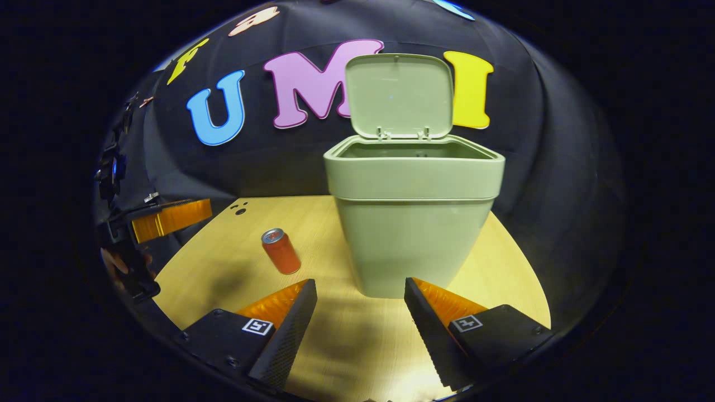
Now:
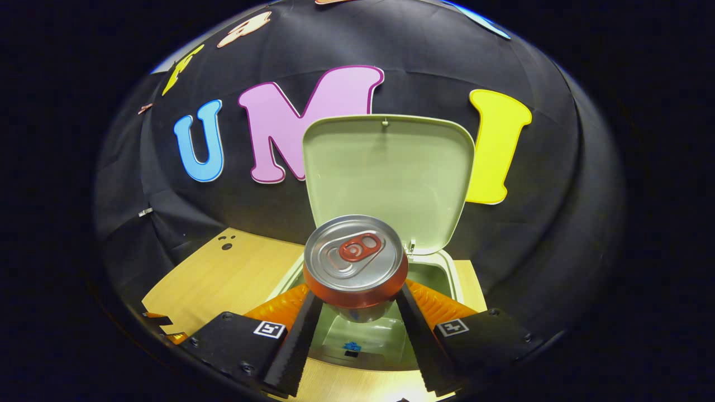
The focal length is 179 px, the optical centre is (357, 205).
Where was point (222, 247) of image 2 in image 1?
[236, 213]
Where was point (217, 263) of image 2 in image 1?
[231, 227]
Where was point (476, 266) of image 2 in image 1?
hidden
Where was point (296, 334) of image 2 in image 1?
on the gripper
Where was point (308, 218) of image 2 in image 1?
hidden
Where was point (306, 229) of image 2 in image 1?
hidden
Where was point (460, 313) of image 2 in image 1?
on the gripper
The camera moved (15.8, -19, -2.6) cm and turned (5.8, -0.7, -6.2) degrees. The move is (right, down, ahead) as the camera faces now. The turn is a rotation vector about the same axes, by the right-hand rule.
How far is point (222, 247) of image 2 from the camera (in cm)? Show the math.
In image 1: (236, 213)
Lens distortion: too large to triangulate
Depth by eye ≈ 66.1 cm
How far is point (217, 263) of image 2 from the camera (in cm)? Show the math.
In image 1: (231, 227)
Lens distortion: too large to triangulate
Depth by eye ≈ 56.6 cm
